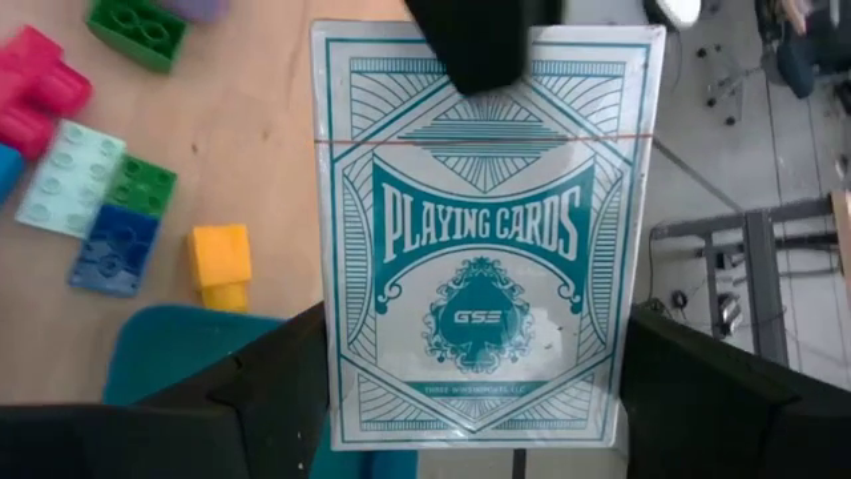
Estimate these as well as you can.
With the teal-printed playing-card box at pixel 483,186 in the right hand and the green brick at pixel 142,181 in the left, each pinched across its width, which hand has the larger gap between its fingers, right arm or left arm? Right arm.
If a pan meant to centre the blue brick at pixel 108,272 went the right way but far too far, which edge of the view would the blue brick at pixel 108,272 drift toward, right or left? Right.
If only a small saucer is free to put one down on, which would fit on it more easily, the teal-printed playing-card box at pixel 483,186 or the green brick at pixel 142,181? The green brick.
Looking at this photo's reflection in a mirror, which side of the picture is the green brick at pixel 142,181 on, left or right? Right.
